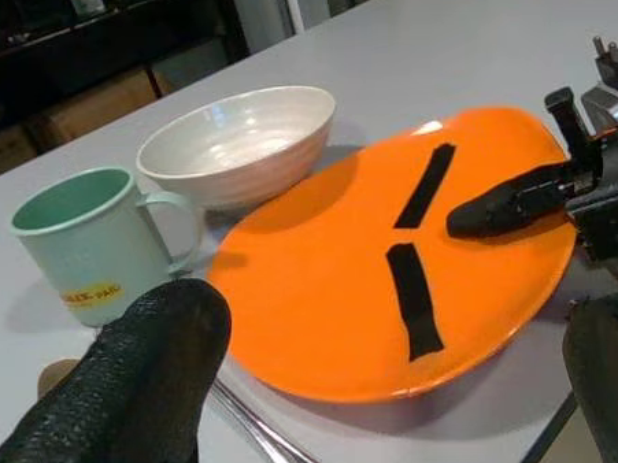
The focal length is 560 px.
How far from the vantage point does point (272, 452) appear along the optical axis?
26.1cm

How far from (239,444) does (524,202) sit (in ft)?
0.613

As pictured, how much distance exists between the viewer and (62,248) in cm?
34.8

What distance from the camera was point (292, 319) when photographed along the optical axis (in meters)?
0.323

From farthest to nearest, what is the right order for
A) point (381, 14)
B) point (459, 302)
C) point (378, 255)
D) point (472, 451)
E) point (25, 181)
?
point (381, 14), point (25, 181), point (378, 255), point (459, 302), point (472, 451)

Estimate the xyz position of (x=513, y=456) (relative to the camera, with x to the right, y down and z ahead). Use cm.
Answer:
(8.6, 9.5, 22.4)

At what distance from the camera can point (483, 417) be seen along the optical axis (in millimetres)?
243

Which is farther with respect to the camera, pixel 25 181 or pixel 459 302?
pixel 25 181

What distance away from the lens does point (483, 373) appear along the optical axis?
0.261 m

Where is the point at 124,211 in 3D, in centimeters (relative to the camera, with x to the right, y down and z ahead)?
(-11.4, -1.2, 35.5)

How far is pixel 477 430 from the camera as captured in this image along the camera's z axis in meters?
0.239

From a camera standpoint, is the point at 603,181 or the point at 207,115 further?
the point at 207,115

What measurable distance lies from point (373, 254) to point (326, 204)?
7.3 cm

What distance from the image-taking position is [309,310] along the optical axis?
1.069 feet

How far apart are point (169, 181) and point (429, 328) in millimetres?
210

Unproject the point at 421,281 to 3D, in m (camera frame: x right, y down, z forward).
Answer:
(0.063, 0.028, 0.310)

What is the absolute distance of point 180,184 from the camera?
0.392m

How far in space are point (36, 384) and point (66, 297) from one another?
5.8 centimetres

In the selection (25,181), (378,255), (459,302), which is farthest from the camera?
(25,181)

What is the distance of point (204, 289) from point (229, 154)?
40.0 centimetres

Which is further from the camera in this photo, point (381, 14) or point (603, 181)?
point (381, 14)

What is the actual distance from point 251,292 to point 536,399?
18.2cm

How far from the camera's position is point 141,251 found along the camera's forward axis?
1.224 feet
